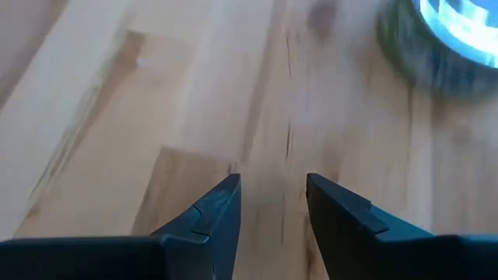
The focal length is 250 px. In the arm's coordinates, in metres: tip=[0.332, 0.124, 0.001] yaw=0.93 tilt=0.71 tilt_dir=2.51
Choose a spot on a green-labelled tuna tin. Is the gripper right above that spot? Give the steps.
Green-labelled tuna tin: at (438, 33)
Spot straight below the gripper: (277, 189)
Offset right in the image ≈ 0.073 m
Offset up in the image ≈ 0.064 m
Image right, in the arm's axes = (cos(yaw), sin(yaw)) = (cos(0.93), sin(0.93)) = (0.598, 0.802)
Image up, in the arm's axes = (-sin(yaw), cos(yaw)) = (-0.802, 0.598)
Move = offset right * image right + offset up * image up = 0.073 * (0.598, 0.802) + 0.064 * (-0.802, 0.598) = (-0.008, 0.097) m
Goal = tip + move = (0.332, 0.124) + (-0.008, 0.097) = (0.324, 0.221) m
Length of the move = sqrt((-0.008)^2 + 0.097^2) = 0.097 m
Lined up (within 0.02 m)? 0.097 >= 0.02, so no
